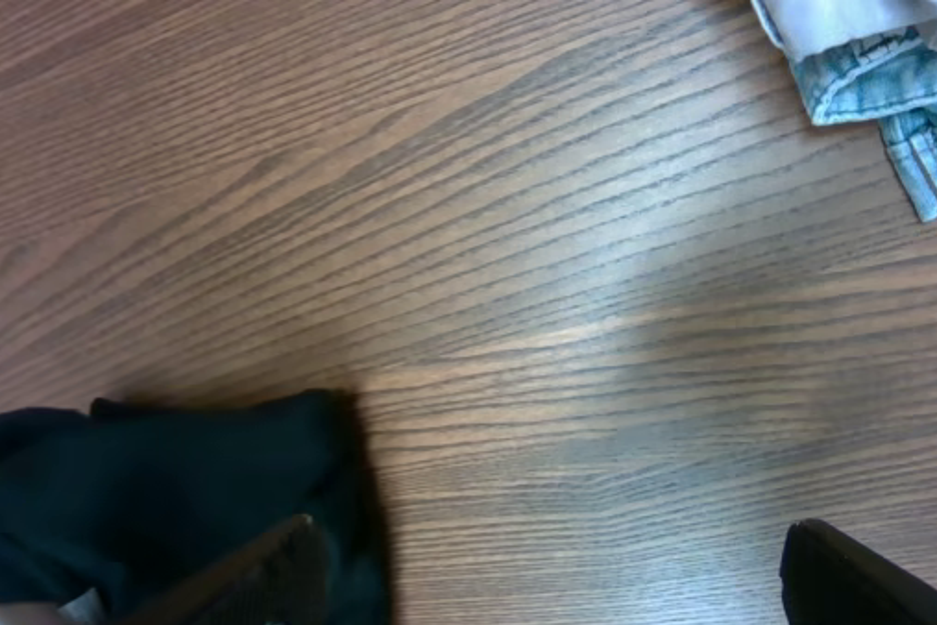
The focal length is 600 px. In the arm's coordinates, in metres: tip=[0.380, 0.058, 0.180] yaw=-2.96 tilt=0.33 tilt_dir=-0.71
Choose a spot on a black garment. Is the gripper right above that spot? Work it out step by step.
Black garment: pixel (121, 492)
Spot straight below the gripper: (640, 336)
Gap right in the picture ≈ -0.274 m
Gap up in the picture ≈ -0.094 m
Picture right, in the arm's axes = (cos(yaw), sin(yaw)) = (cos(-2.96), sin(-2.96)) = (-0.984, -0.181)
Picture up, in the arm's axes = (-sin(yaw), cos(yaw)) = (0.181, -0.984)
Move = gap right · picture right + gap up · picture up = -0.274 · (-0.984, -0.181) + (-0.094) · (0.181, -0.984) = (0.253, 0.142) m
Target = tip + move = (0.380, 0.058) + (0.253, 0.142) = (0.633, 0.200) m
Length of the move = √(0.253² + 0.142²) = 0.290 m
Lined up (within 0.02 m)? 0.290 ≥ 0.02, so no
